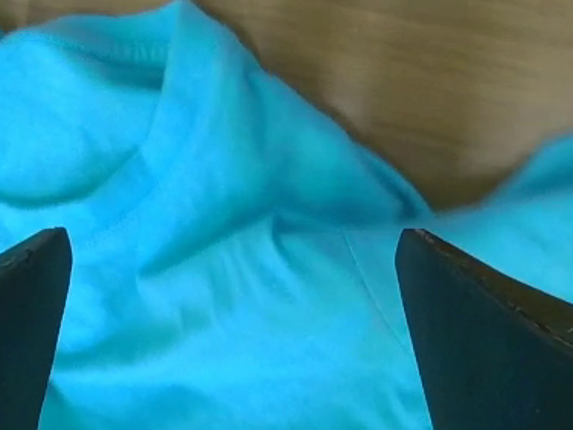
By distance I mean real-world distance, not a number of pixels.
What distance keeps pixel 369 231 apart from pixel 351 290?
0.084ft

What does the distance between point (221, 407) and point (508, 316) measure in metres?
0.20

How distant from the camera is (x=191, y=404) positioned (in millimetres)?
279

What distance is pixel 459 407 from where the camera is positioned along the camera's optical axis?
4.97 inches

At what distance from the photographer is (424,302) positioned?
0.477 feet

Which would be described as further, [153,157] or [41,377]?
[153,157]

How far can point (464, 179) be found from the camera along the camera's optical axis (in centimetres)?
25.2

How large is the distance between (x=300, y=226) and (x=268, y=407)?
0.09m

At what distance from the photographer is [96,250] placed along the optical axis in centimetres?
26.8

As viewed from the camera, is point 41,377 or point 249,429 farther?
point 249,429

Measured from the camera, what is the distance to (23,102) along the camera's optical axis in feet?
0.84

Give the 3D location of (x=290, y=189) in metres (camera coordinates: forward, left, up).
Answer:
(0.255, -0.001, 0.011)

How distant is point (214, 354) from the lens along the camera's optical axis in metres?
0.27

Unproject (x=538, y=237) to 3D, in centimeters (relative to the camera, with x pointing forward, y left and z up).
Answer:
(23.1, -9.3, -0.8)

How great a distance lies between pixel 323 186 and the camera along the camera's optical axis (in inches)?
10.00

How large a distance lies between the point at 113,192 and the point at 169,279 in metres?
0.05

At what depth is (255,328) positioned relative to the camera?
262 mm

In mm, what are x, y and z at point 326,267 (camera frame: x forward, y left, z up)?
(250, -16, -21)

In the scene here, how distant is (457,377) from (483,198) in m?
0.14

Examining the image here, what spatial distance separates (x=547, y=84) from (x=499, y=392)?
6.47 inches

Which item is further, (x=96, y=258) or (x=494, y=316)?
(x=96, y=258)
